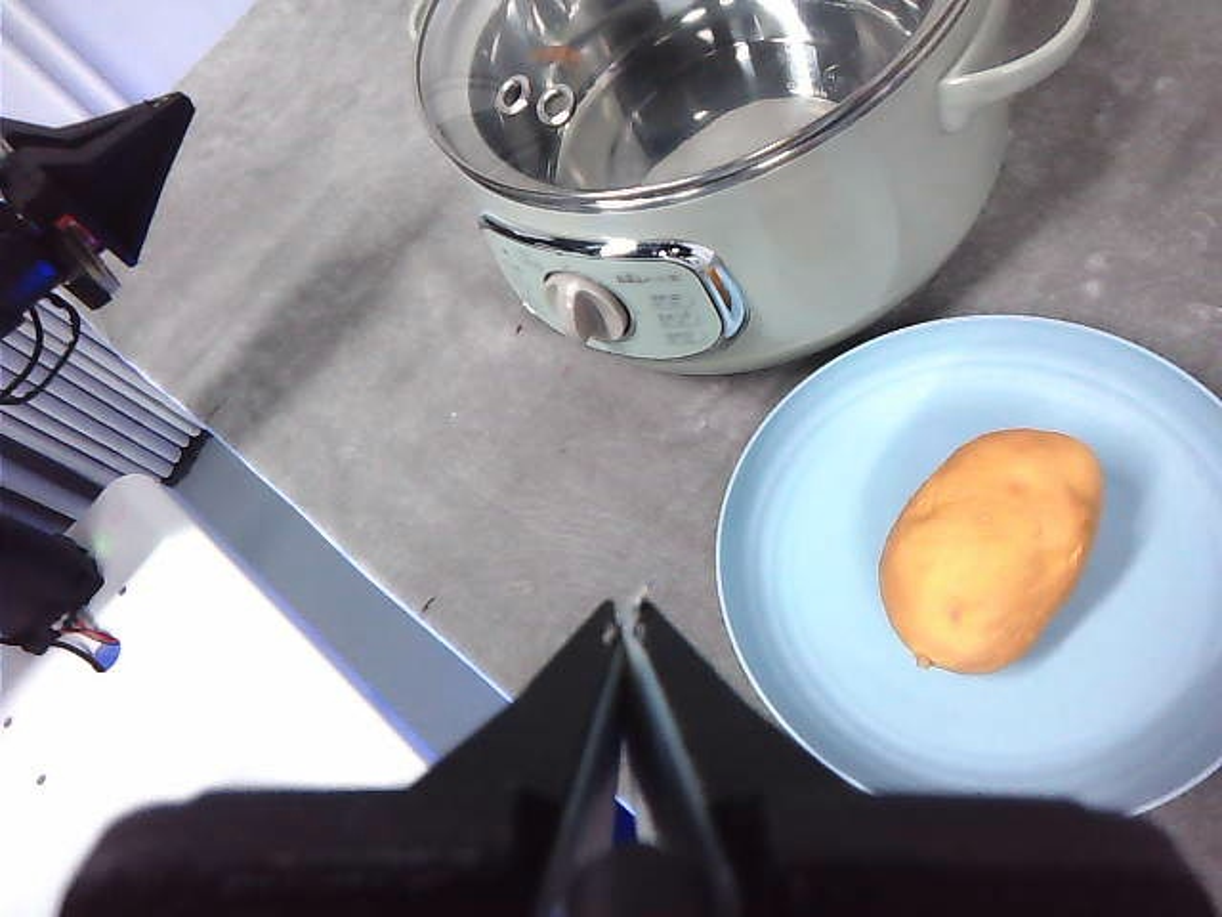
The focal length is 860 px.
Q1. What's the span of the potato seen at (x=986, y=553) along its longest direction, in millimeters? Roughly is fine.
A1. Approximately 92 millimetres.

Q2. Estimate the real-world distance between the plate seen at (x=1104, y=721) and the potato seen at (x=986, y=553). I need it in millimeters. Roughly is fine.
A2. I'd say 79 millimetres.

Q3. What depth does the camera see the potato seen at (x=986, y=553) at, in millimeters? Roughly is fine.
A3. The potato seen at (x=986, y=553) sits about 285 millimetres away.

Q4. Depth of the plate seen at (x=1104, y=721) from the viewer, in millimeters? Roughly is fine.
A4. Roughly 302 millimetres from the viewpoint.

